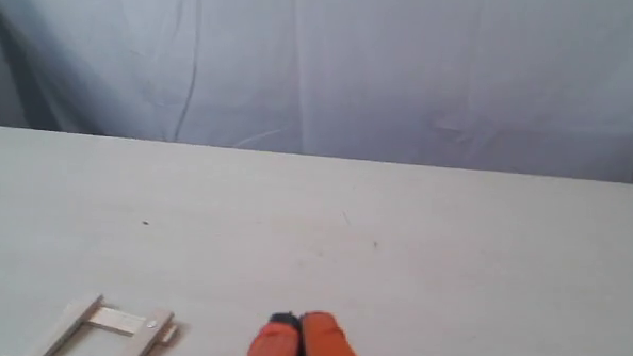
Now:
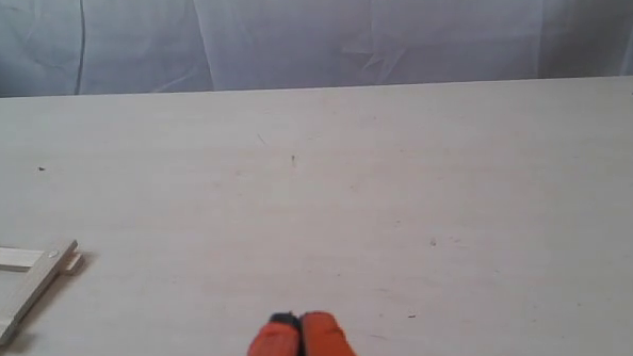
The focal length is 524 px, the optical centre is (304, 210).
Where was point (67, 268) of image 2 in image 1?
[164, 339]
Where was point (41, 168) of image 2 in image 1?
[143, 222]
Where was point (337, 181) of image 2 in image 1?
[417, 280]
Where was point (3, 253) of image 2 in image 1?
[109, 314]
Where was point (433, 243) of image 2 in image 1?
out of view
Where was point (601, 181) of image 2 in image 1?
out of view
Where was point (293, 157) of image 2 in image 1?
[376, 244]
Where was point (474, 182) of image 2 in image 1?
[557, 305]
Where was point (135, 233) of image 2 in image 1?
[224, 309]
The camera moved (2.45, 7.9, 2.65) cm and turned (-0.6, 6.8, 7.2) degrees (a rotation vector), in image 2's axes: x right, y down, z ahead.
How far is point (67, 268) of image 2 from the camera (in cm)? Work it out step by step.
Match in image 1: (164, 339)
Lens distortion: small
Corrected for the turn = (164, 339) rotated by (0.6, -6.8, -7.2) degrees = (113, 359)
Disparity in y = 359 - 268 = 91 px
Pixels from centre = 359 - 210 = 149 px
Depth = (focal length · move down - pixels from centre · move ahead) / disparity = (524 · 7.9 - 149 · 2.65) / 91 = (4139.6 - 394.85) / 91 = 3744.75 / 91 = 41.2 cm
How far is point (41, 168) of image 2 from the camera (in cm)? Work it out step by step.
Match in image 1: (143, 222)
Lens distortion: small
Corrected for the turn = (143, 222) rotated by (0.6, -6.8, -7.2) degrees = (75, 242)
Disparity in y = 242 - 168 = 74 px
Pixels from centre = 242 - 210 = 32 px
Depth = (focal length · move down - pixels from centre · move ahead) / disparity = (524 · 7.9 - 32 · 2.65) / 74 = (4139.6 - 84.8) / 74 = 4054.8 / 74 = 54.8 cm
